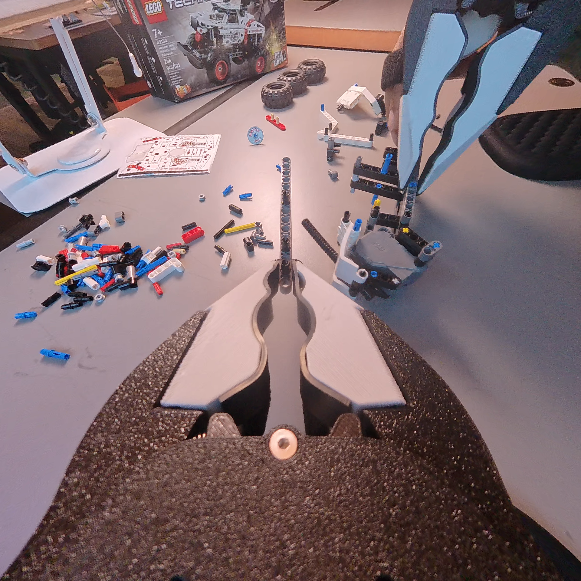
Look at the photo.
* **distance the spot at [497, 257] to the spot at [498, 48] (inches):** 6
* **viewer distance to the spot at [86, 1] (inches):** 12
* **depth diff the spot at [247, 83] - the spot at [37, 340] (inches):** 12
* **estimated 3D distance, the spot at [37, 340] to the spot at [86, 1] (inches):** 16
* **front-most of the spot at [497, 257], the spot at [148, 246]:** spot at [497, 257]
* **the spot at [498, 48] z-depth (inches):** 6
* **the spot at [148, 246] to the spot at [247, 83] dist (inches):** 18
